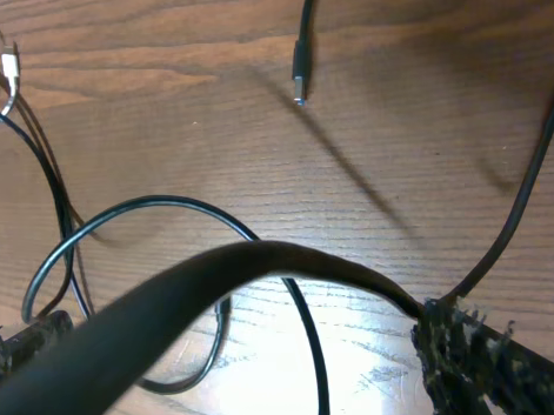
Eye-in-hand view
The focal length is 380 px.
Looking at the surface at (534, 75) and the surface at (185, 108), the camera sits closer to the surface at (534, 75).
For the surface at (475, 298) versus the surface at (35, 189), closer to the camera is the surface at (475, 298).
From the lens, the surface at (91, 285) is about 11.6 inches away.
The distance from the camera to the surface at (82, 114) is 11.0 inches.
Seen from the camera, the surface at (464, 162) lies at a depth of 8.3 inches.
